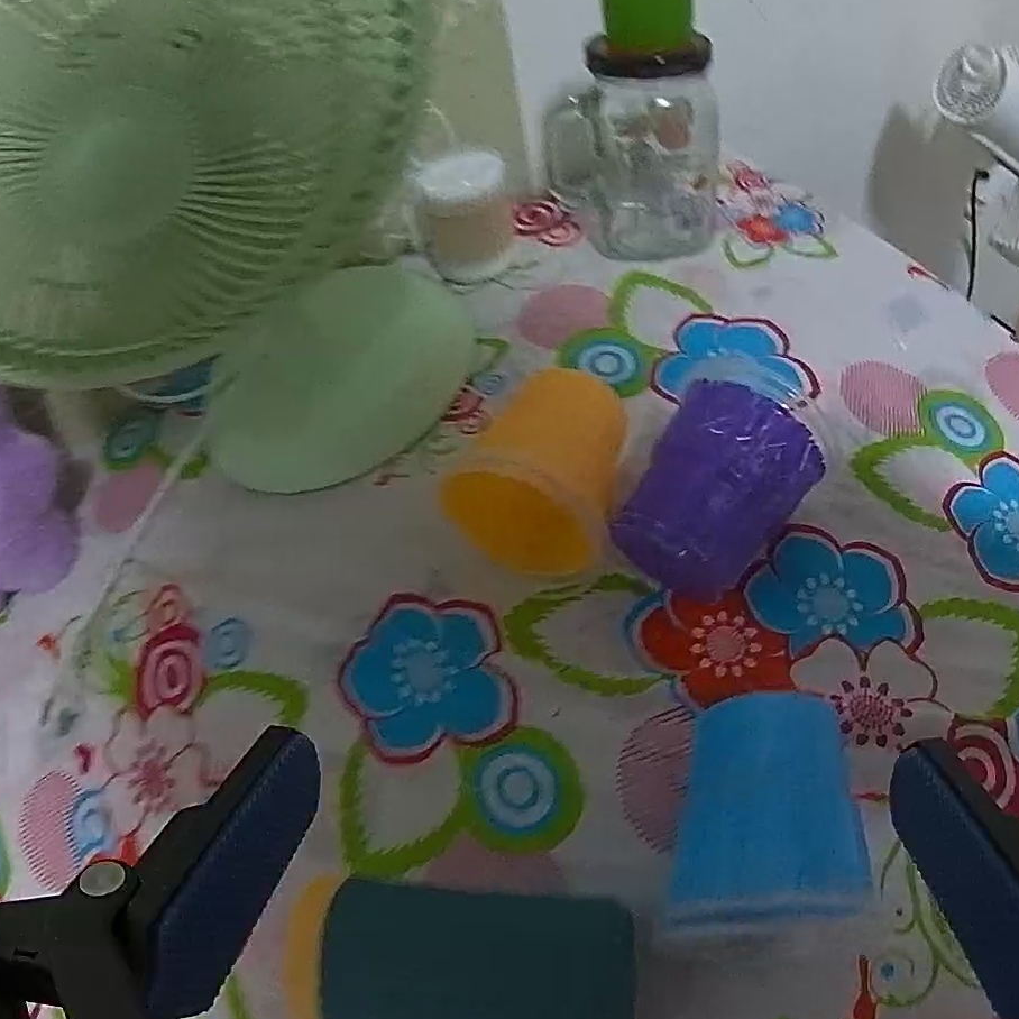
1. For this photo, is the orange cup located at column 539, row 471 or the dark teal cup located at column 477, row 976 closer to the camera? Reply in plain English.
That's the dark teal cup.
2. For this photo, is the blue cup located at column 769, row 819 or the small jar located at column 466, row 213 closer to the camera? Reply in plain English.
That's the blue cup.
3. For this photo, is the floral tablecloth located at column 988, row 449 or the green desk fan located at column 146, row 168 closer to the camera? Reply in plain English.
That's the green desk fan.
4. need width of the orange cup located at column 539, row 471
No need to be exact. Reply in plain English.
Probably around 61 mm.
5. Give the depth of the purple cup located at column 718, row 483 relative to the camera. No need to be exact. Reply in plain English.
It's about 258 mm away.
6. How long is the orange cup located at column 539, row 471, as best you can tell? No need to be exact. Reply in plain English.
Approximately 91 mm.
